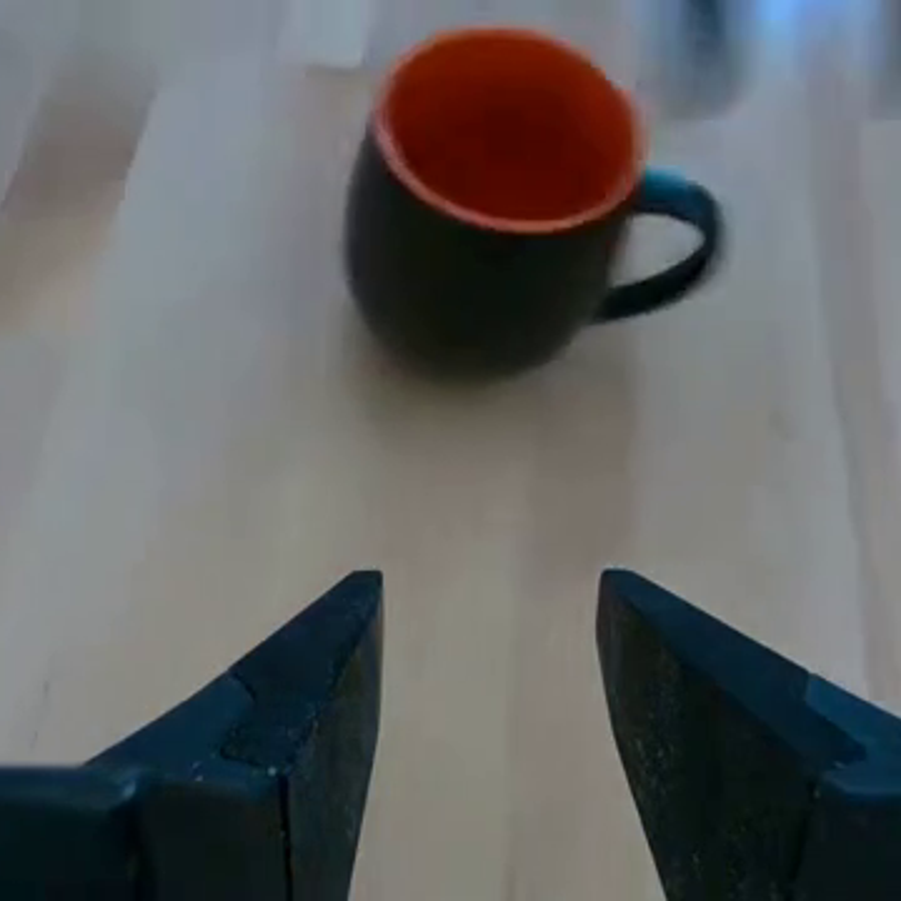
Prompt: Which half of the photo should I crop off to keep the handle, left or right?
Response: left

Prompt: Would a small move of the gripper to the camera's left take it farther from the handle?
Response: yes

